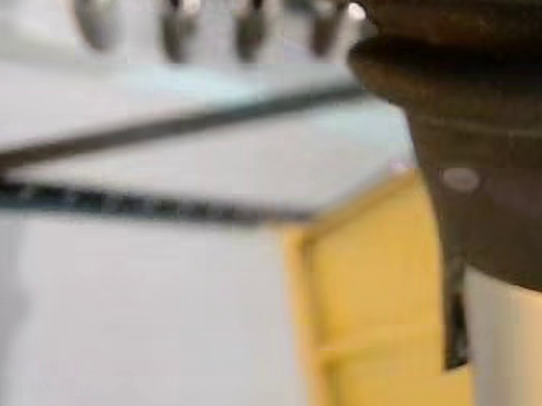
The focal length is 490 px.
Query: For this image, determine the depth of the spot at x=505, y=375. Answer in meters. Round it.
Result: 0.07 m.
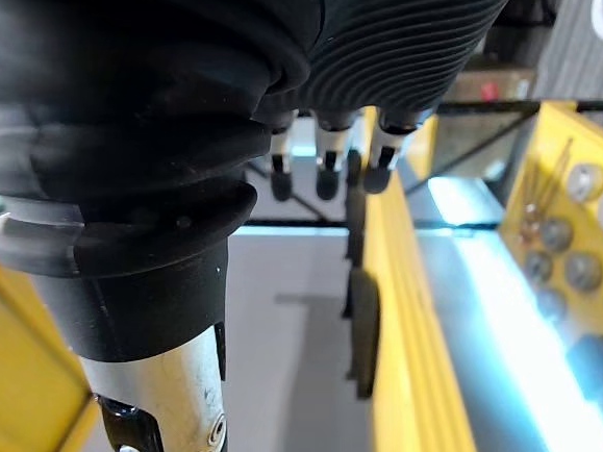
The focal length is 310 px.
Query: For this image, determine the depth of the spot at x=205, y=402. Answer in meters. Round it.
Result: 0.09 m.
